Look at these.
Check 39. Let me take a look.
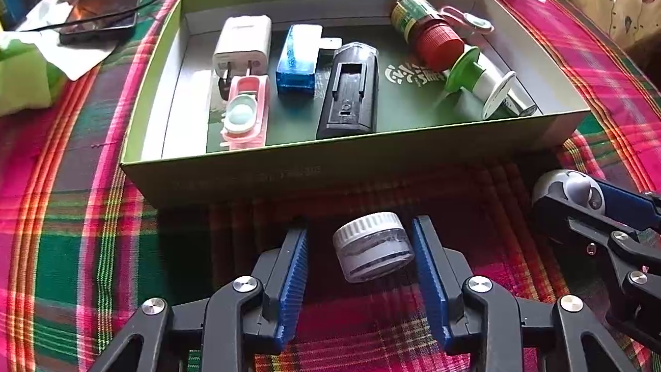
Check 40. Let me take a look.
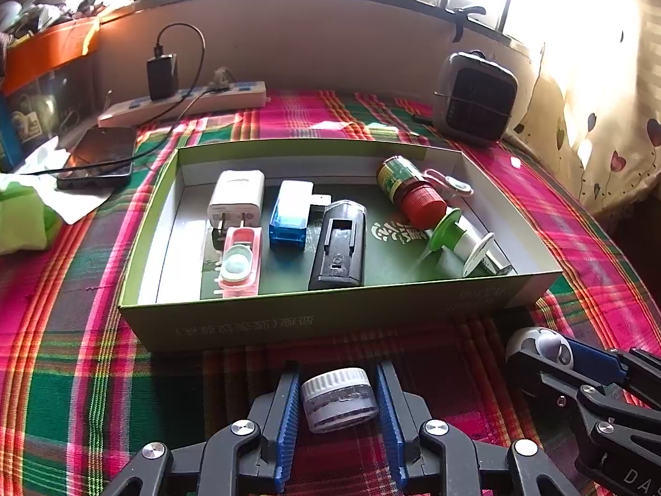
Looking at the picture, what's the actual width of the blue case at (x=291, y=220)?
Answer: Just about 2.1cm.
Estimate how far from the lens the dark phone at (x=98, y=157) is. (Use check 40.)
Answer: The dark phone at (x=98, y=157) sits about 20.1cm away.
